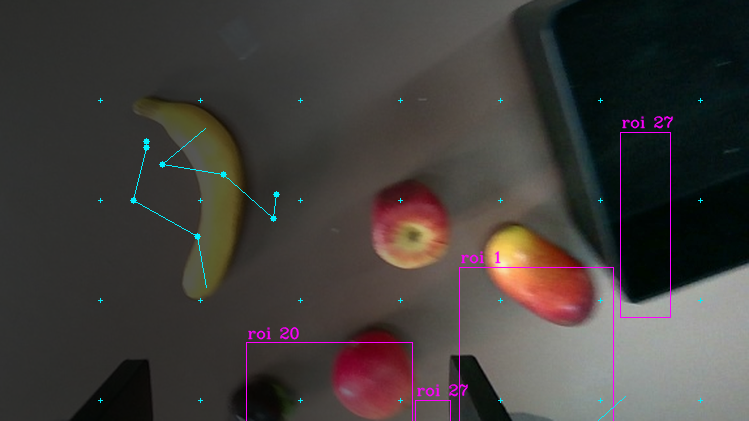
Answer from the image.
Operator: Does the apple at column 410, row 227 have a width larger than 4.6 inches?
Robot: nope
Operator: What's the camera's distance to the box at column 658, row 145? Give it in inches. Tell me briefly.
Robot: It's about 18 inches away.
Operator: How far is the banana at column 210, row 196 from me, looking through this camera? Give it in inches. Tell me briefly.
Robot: 17 inches, roughly.
